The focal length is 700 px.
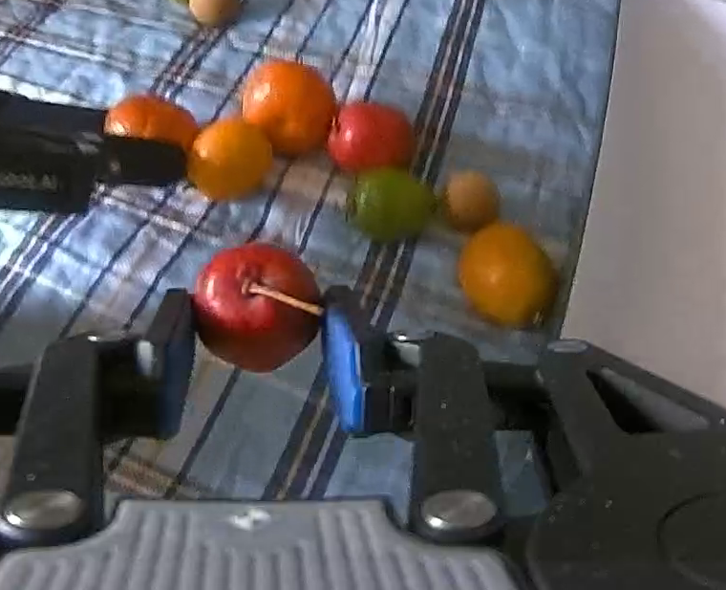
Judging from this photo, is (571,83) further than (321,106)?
Yes

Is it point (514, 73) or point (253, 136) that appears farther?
point (514, 73)

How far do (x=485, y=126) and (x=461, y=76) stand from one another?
35 mm

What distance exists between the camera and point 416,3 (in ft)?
1.18

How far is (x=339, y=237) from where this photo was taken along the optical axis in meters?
0.27

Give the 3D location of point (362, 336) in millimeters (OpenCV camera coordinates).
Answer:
(0, 6, 106)

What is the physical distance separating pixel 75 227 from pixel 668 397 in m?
0.24

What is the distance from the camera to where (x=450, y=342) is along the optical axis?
98mm

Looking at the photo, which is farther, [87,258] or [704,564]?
[87,258]

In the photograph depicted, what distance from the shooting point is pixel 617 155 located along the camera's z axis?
0.976 feet

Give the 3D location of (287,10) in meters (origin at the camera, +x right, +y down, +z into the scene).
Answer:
(-0.039, -0.150, 0.354)

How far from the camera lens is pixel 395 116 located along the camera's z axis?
27.4 cm

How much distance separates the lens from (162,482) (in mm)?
212

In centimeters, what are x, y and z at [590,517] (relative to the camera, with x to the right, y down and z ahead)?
(2.1, 2.1, 6.1)

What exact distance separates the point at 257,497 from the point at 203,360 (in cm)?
5.1

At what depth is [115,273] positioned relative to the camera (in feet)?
0.82

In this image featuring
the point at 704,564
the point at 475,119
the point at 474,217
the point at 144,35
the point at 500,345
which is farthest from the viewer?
the point at 144,35

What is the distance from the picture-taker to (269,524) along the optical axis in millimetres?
61

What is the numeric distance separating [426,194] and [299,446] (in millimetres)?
104

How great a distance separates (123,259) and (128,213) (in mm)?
25

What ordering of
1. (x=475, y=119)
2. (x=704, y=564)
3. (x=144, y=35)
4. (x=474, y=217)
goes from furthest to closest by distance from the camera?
1. (x=144, y=35)
2. (x=475, y=119)
3. (x=474, y=217)
4. (x=704, y=564)

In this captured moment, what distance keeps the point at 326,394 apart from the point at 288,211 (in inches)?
3.29

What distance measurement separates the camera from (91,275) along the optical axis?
0.25m
